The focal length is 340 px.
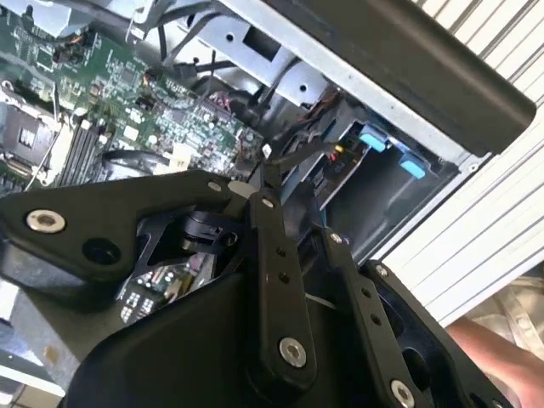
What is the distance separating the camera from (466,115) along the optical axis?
175mm

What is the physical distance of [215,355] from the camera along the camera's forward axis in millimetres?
64

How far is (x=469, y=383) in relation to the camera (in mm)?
79

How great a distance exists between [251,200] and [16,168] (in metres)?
0.390

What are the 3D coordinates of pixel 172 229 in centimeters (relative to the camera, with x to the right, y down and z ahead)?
(-2.9, 0.8, 10.0)

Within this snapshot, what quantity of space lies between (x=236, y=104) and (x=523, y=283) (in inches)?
27.47

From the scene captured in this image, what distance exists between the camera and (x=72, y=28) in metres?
0.239

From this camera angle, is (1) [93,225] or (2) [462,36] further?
(2) [462,36]

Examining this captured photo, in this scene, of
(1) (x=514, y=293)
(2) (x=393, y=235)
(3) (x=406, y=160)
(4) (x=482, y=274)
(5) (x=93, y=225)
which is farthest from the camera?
(1) (x=514, y=293)

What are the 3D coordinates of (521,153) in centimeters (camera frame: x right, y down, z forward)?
(26.7, -5.3, 35.4)

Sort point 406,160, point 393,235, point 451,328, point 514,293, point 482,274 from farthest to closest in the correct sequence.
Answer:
point 514,293, point 451,328, point 482,274, point 393,235, point 406,160

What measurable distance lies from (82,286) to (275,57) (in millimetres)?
211

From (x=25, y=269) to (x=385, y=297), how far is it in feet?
0.312

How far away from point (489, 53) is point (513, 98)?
0.580 ft

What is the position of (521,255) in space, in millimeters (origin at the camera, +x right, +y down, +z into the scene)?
(319, 66, 423)

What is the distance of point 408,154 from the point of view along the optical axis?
205 mm

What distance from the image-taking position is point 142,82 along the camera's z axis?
0.326m

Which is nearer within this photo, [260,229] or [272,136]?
[260,229]

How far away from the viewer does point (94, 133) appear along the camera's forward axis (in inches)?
13.28

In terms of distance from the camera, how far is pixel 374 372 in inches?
2.63

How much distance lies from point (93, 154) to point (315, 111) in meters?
0.237

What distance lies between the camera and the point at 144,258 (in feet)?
0.290

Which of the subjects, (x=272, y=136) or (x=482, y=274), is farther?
(x=482, y=274)
